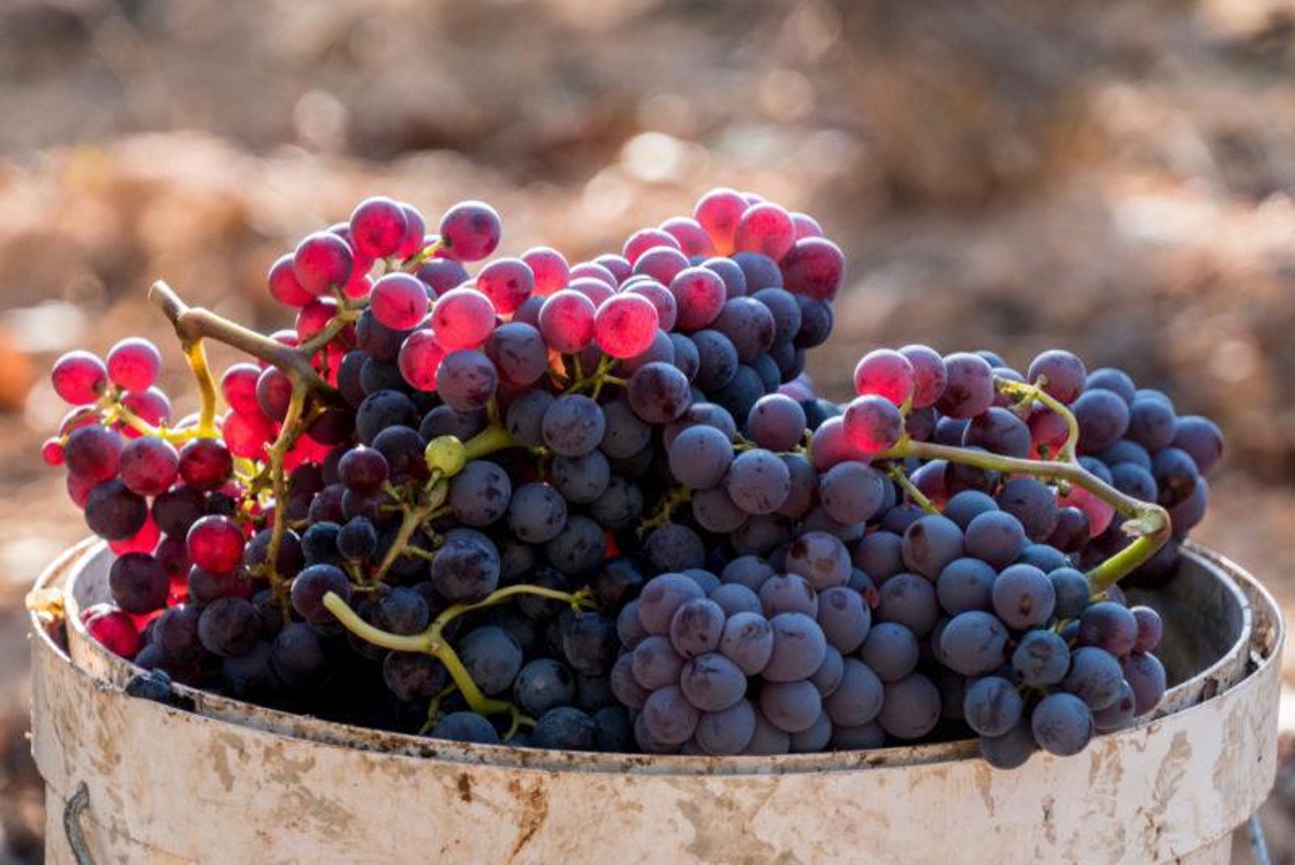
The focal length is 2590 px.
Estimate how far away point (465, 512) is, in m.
0.668
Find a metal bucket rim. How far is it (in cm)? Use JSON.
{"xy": [622, 762], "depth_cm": 64.4}
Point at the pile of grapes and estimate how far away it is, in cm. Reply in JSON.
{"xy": [627, 506], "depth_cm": 68.7}
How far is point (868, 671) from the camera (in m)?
0.659
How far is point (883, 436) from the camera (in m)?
0.665
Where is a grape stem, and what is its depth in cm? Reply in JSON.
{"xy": [1077, 477], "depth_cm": 67.6}
